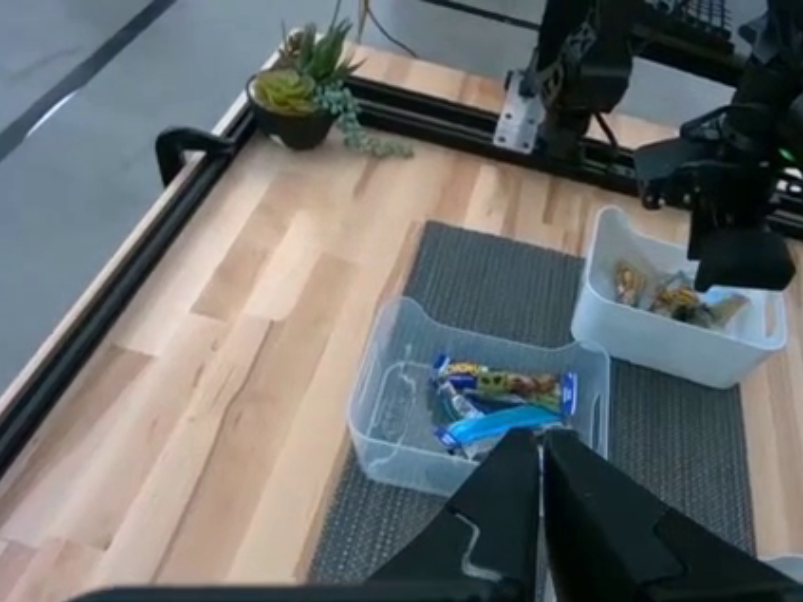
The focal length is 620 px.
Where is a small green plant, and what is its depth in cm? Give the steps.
Location: (281, 86)
Edge pixels: (255, 92), (314, 92)
Apparent size = 314 − 255 = 59 px
Real size ≈ 6.2 cm
Depth = focal length × real size / apparent size = 620 × 6.2 / 59 = 65.2 cm
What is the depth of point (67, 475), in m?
0.463
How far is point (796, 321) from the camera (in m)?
0.700
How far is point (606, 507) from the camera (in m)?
0.074
